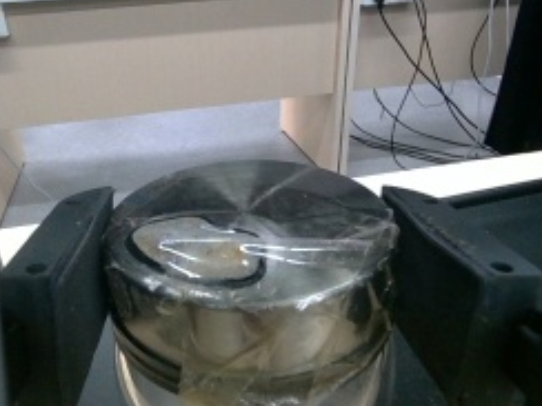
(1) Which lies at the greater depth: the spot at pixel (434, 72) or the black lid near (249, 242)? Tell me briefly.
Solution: The spot at pixel (434, 72), I'd say.
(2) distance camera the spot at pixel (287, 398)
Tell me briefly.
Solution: Depth: 6.5 cm.
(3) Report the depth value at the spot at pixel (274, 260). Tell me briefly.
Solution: The camera is 6.6 cm from the spot at pixel (274, 260).
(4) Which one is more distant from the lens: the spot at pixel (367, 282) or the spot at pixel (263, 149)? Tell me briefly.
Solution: The spot at pixel (263, 149) is more distant.
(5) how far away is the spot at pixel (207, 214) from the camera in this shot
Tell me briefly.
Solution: Around 7.7 cm.
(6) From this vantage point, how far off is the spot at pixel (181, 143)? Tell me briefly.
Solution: Approximately 217.8 cm.
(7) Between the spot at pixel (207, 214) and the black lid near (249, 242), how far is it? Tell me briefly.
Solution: I'd say 1.1 cm.
